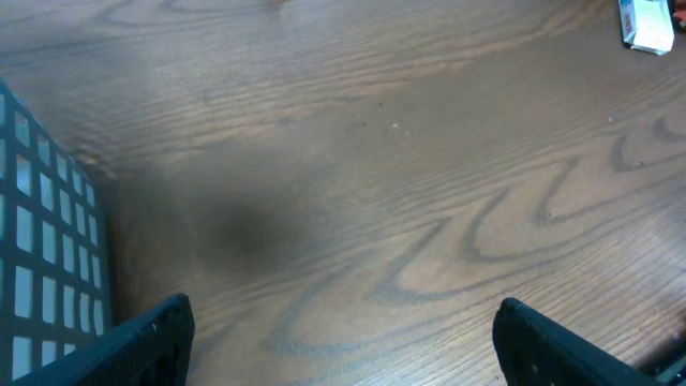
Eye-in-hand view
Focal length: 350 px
1. Does aligning the hand with the grey basket at column 56, row 311 involve moving right? True or false?
false
2. how far do the fingers have to go forward to get to the grey basket at column 56, row 311
(Unit: centimetres) Tell me briefly.
About 7.8 centimeters along the axis.
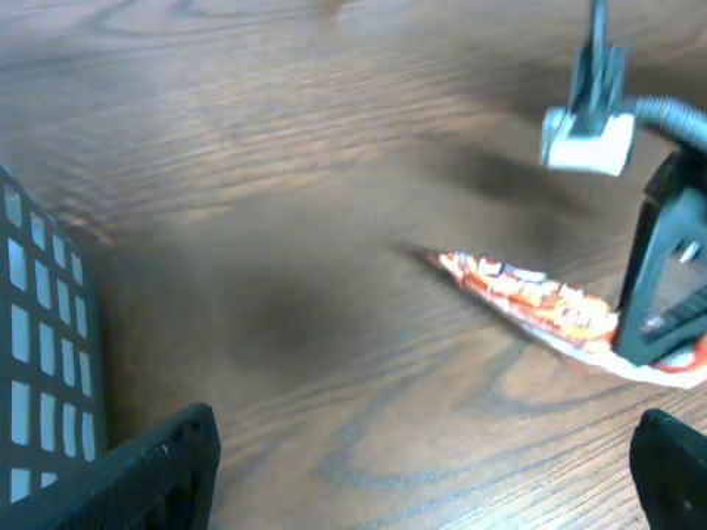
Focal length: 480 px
3. Does aligning the hand with the grey basket at column 30, row 420 involve moving right? True or false?
false
4. how far do the fingers have to go forward to get to the grey basket at column 30, row 420
(Unit: centimetres) Tell me briefly.
About 8.1 centimeters along the axis.
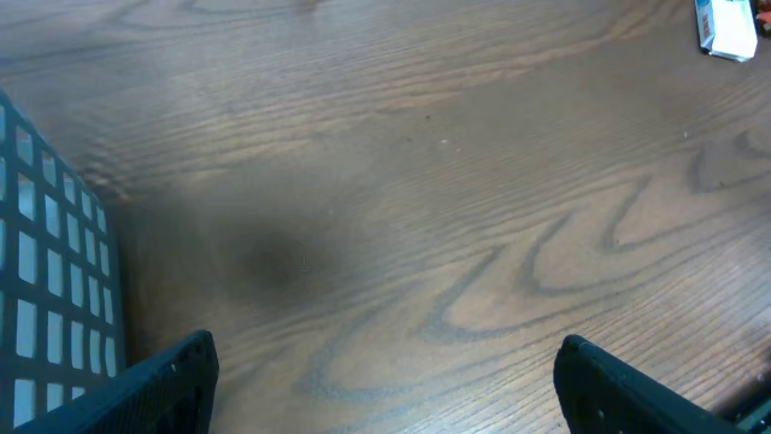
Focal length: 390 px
5. Does aligning the hand with the grey basket at column 63, row 347 involve moving right? True or false?
false
6. how far do the fingers have to go forward to get to the grey basket at column 63, row 347
(Unit: centimetres) Tell me briefly.
About 7.9 centimeters along the axis.
